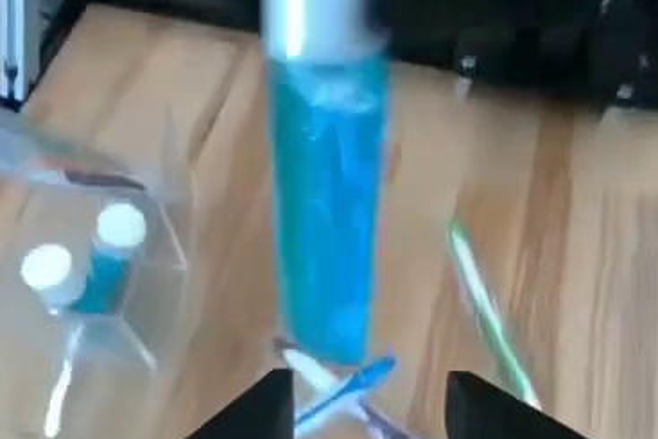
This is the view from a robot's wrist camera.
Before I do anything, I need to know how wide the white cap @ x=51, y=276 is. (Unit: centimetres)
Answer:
Roughly 2.8 centimetres.
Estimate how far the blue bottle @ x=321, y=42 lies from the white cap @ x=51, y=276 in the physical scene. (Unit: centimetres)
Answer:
About 20.4 centimetres.
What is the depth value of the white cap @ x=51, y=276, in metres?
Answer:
The white cap @ x=51, y=276 sits about 0.260 metres away.
